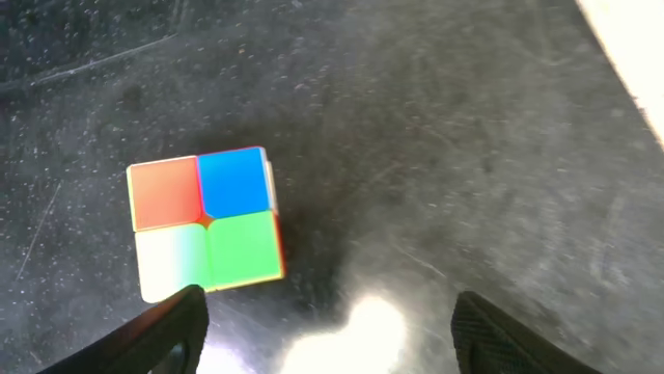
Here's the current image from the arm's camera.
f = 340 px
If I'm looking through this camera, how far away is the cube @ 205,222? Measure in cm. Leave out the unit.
12.6

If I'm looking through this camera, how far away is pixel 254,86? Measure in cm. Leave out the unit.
19.0

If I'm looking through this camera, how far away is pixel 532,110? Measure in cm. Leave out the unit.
20.7

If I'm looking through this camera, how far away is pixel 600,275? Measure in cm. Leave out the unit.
19.5

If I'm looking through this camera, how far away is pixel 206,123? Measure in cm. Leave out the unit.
18.4

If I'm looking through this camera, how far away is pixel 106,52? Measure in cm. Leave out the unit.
18.4

